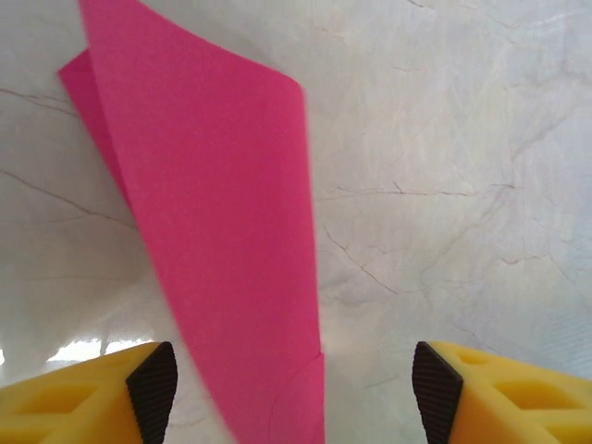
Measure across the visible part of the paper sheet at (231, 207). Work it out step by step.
Actual size ≈ 6.4 cm
Edge pixels: (146, 247), (309, 171)
Size in pixels = √((309 - 146)² + (247 - 171)²) = 180 px
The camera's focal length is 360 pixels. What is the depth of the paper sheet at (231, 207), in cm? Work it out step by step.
Distance = focal length × actual size / size in pixels = 360 × 6.4 / 180 = 12.8 cm
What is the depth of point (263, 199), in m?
0.13
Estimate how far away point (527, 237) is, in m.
0.24
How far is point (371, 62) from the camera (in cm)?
14.6
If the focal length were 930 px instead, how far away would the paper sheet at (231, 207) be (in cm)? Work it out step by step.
Distance = focal length × actual size / size in pixels = 930 × 6.4 / 180 = 33.1 cm
